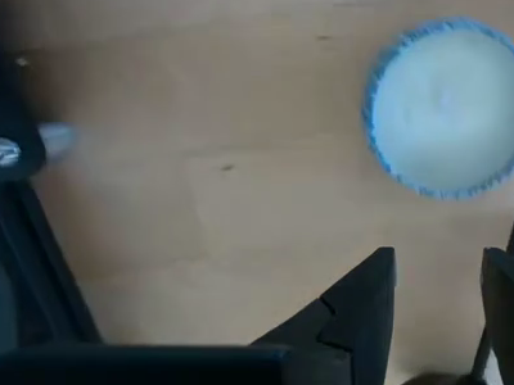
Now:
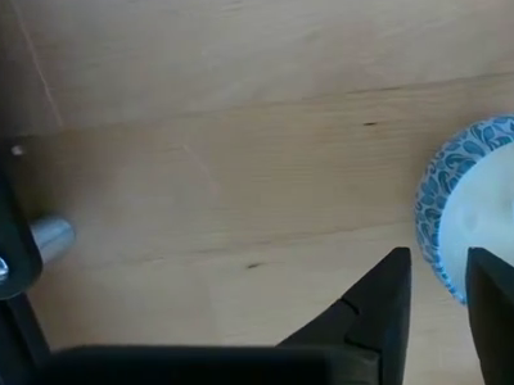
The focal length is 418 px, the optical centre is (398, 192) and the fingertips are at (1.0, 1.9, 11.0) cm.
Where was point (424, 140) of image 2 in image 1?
[371, 52]
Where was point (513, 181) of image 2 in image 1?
[440, 76]
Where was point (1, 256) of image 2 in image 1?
[12, 140]
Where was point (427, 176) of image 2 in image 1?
[369, 81]
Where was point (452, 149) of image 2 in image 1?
[387, 50]
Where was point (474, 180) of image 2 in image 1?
[402, 73]
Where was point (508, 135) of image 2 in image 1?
[427, 27]
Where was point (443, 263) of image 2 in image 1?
[381, 150]
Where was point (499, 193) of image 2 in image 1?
[428, 87]
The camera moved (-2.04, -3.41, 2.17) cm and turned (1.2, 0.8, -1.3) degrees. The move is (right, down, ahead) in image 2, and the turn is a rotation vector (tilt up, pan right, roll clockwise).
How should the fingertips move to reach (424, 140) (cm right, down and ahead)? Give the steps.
Match in image 1: (371, 52)
Lens distortion: small
Corrected for the turn = (371, 52) rotated by (-1.2, -0.8, 1.3) degrees = (368, 61)
Parallax in y = 61 - 140 = -79 px
Pixels from centre = 61 - 192 = -131 px
Depth = (focal length * move down - pixels from centre * move ahead) / parallax = (418 * (-3.41) - (-131) * 2.17) / (-79) = (-1425.38 - (-284.27)) / (-79) = -1141.11 / (-79) = 14.4 cm
Right of the camera = (x - centre x) * depth / focal length = (424 - 398) * 14.4 / 418 = 0.9 cm
Down from the camera = (y - centre y) * depth / focal length = (140 - 192) * 14.4 / 418 = -1.8 cm
Offset = (right, down, depth) - fingertips = (0.9, -1.8, 14.4) - (1.0, 1.9, 11.0) = (-0.1, -3.7, 3.4) cm
Between the fingers? no
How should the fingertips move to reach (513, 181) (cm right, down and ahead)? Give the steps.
Match in image 1: (440, 76)
Lens distortion: small
Corrected for the turn = (440, 76) rotated by (-1.2, -0.8, 1.3) degrees = (436, 86)
Parallax in y = 86 - 181 = -95 px
Pixels from centre = 86 - 192 = -106 px
Depth = (focal length * move down - pixels from centre * move ahead) / parallax = (418 * (-3.41) - (-106) * 2.17) / (-95) = (-1425.38 - (-230.02)) / (-95) = -1195.36 / (-95) = 12.6 cm
Right of the camera = (x - centre x) * depth / focal length = (513 - 398) * 12.6 / 418 = 3.5 cm
Down from the camera = (y - centre y) * depth / focal length = (181 - 192) * 12.6 / 418 = -0.3 cm
Offset = (right, down, depth) - fingertips = (3.5, -0.3, 12.6) - (1.0, 1.9, 11.0) = (2.5, -2.2, 1.6) cm
Between the fingers? no
